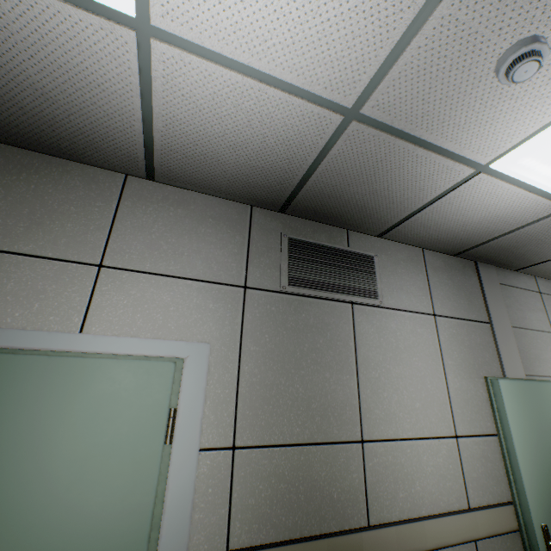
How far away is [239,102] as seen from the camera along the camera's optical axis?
1395mm

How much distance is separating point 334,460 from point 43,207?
7.98 ft

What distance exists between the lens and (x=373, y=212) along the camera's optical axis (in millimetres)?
2250

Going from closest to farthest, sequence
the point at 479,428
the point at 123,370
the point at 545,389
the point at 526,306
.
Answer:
the point at 123,370 → the point at 479,428 → the point at 545,389 → the point at 526,306

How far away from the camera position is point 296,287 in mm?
2127

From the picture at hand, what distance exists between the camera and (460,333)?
2.64 metres

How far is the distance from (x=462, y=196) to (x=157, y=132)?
212 cm

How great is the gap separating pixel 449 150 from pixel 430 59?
610mm

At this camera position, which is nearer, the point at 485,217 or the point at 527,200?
the point at 527,200

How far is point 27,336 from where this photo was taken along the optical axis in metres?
1.43

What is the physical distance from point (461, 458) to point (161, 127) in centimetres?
318

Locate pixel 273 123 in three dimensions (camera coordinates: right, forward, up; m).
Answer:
(-0.01, 1.50, 0.83)

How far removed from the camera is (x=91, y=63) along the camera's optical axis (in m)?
1.24

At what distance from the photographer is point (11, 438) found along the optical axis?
4.25 ft

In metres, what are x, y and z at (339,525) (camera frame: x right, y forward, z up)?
(0.40, 1.70, -1.54)

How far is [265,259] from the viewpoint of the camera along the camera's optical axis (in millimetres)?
2123

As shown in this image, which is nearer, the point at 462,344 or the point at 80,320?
the point at 80,320

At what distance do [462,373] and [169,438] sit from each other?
97.2 inches

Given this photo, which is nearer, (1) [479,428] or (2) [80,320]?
(2) [80,320]

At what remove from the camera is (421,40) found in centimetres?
112

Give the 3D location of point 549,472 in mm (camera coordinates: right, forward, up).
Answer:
(2187, 2197, -1569)

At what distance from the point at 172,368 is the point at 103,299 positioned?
1.91 feet

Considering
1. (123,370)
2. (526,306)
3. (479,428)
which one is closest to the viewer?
(123,370)
